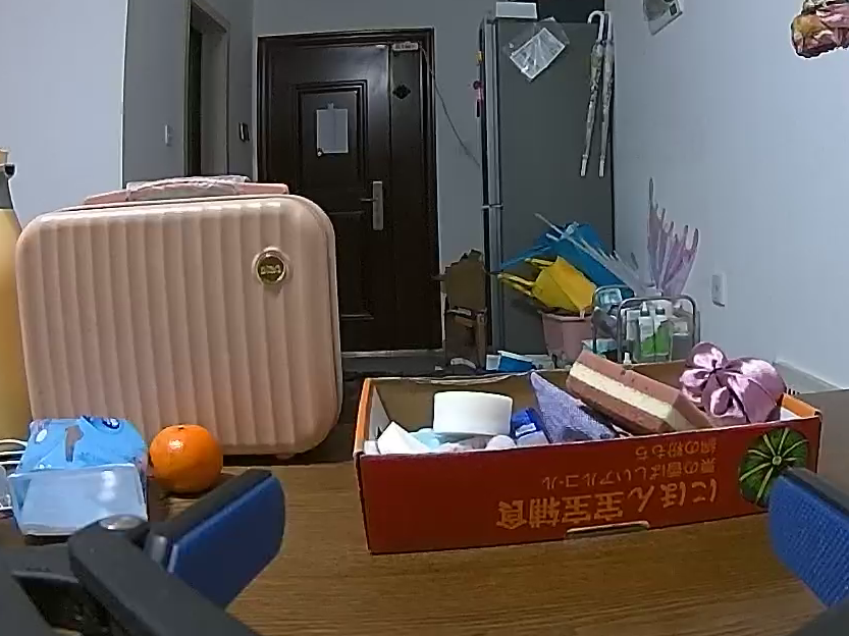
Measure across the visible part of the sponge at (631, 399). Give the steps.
Physical span ≈ 10.7 cm
Endpoints: (569, 372), (703, 430)
Span in the image = sqrt((703 - 569)^2 + (430 - 372)^2) = 146 px
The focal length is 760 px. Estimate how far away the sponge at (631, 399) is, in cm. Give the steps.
Distance from the camera = focal length * physical span / span in the image = 760 * 10.7 / 146 = 55.7 cm
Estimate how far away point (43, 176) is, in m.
2.50
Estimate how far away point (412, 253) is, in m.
4.92
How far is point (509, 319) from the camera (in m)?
3.28
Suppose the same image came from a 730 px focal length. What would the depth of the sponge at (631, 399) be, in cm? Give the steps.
Distance from the camera = focal length * physical span / span in the image = 730 * 10.7 / 146 = 53.5 cm
